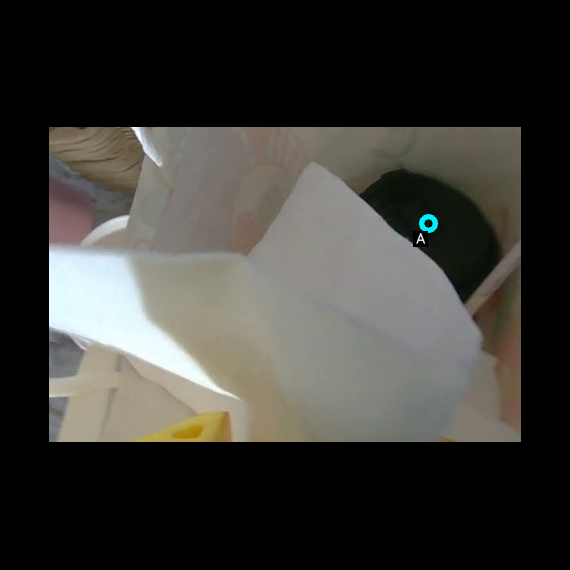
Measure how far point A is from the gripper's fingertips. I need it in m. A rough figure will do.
0.15 m.
